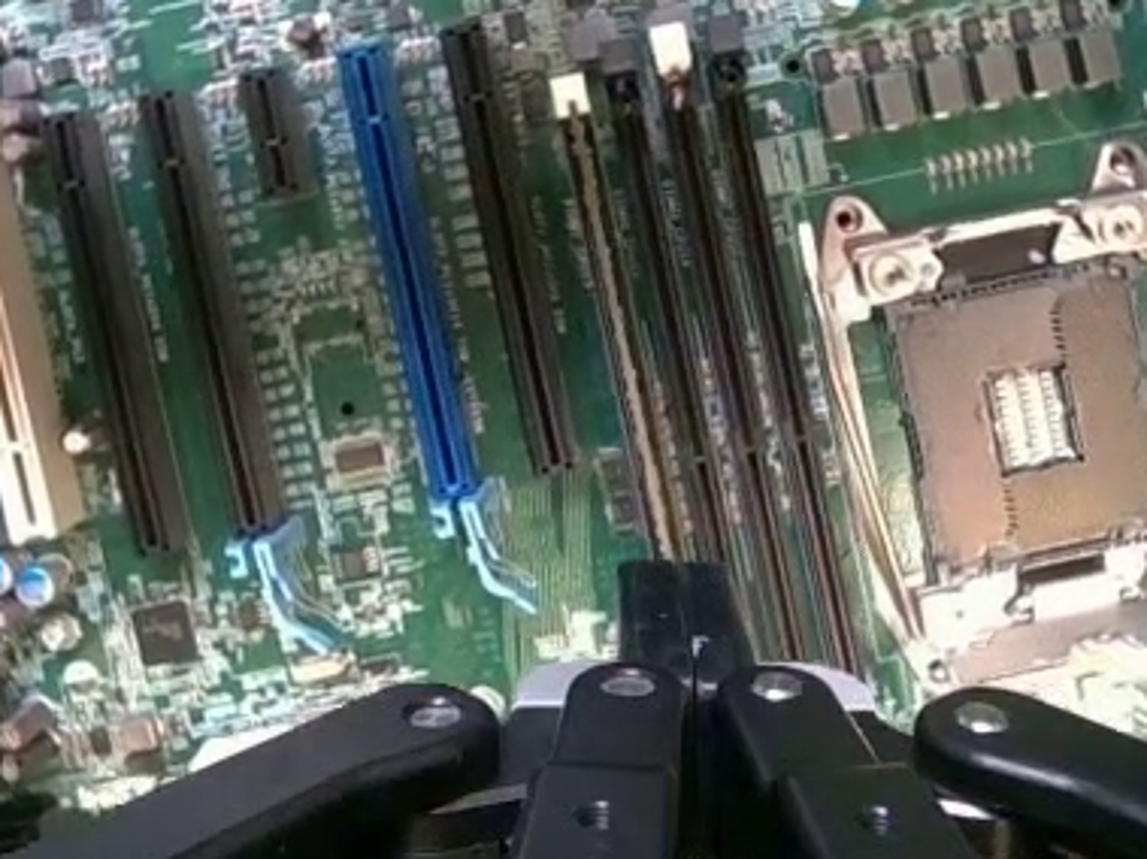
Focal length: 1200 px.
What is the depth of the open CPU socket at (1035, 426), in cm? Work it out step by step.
Real span: about 8.7 cm
Edge pixels: (997, 219), (1076, 644)
Span in pixels = sqrt((1076 - 997)^2 + (644 - 219)^2) = 432 px
Distance from the camera = focal length * real span / span in pixels = 1200 * 8.7 / 432 = 24.2 cm
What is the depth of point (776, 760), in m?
0.099
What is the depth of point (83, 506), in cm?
24.1
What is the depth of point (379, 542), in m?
0.245
